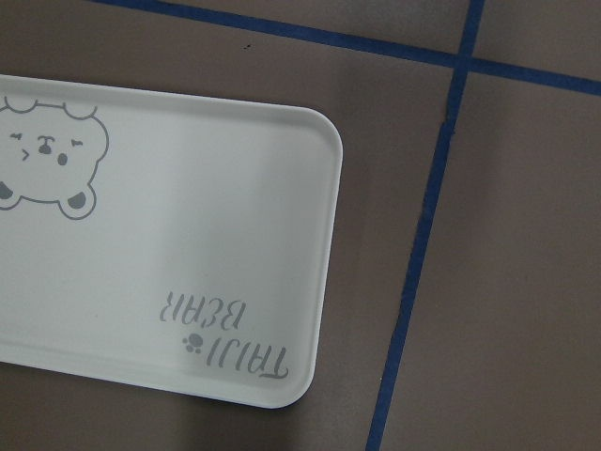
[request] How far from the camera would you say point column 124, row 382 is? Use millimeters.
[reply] ~334 mm
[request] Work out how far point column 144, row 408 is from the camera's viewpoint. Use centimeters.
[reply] ~34.1 cm
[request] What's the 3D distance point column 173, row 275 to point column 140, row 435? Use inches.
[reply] ~5.1 in
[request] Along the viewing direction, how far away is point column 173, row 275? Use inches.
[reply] ~13.2 in
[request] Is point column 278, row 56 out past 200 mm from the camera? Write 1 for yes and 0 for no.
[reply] 1
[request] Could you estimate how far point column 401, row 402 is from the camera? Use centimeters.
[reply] ~32.5 cm
